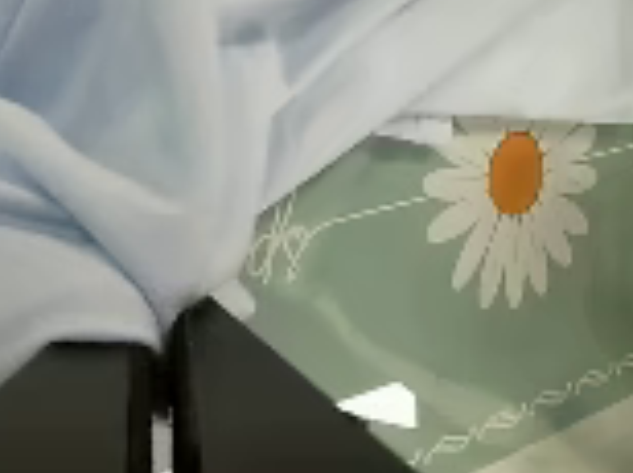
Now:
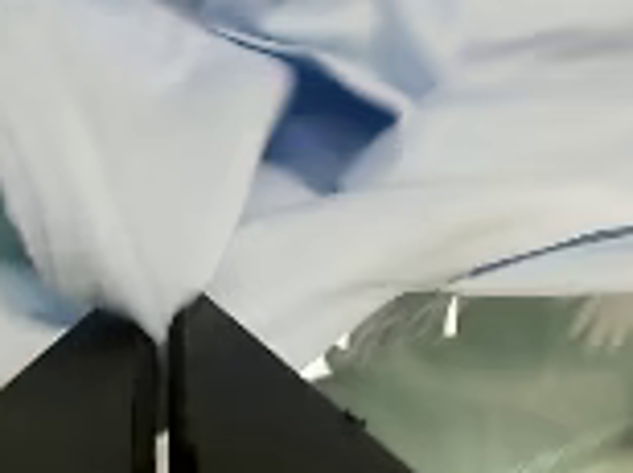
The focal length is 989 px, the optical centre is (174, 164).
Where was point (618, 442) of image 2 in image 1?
[517, 431]
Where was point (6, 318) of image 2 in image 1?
out of view
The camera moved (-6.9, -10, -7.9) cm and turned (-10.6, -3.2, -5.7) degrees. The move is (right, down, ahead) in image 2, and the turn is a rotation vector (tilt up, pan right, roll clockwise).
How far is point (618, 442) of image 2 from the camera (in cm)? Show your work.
Match in image 1: (517, 431)
Lens distortion: small
Corrected for the turn = (517, 431) rotated by (10.6, 3.2, 5.7) degrees = (548, 280)
Shift in y = 280 - 442 = -162 px
Pixels from centre = 280 - 164 = 116 px
Depth = (focal length * move down - pixels from centre * move ahead) / shift = (989 * (-10) - 116 * (-7.9)) / (-162) = (-9890 - (-916.4)) / (-162) = -8973.6 / (-162) = 55.4 cm
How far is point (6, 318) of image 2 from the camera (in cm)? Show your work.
Match in image 1: out of view, so can't triangulate
Depth by eye: about 33.7 cm
